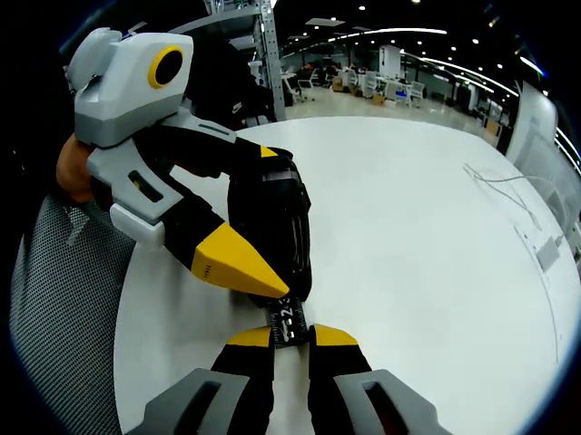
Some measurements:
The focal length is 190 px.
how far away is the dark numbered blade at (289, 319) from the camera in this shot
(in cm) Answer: 11.0
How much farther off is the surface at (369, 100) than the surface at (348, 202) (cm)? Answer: 289.8
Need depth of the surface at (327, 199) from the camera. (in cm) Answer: 21.1
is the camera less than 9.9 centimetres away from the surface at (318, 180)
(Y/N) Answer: N
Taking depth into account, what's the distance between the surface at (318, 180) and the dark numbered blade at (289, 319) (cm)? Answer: 17.8
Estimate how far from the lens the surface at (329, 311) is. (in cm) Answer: 13.1
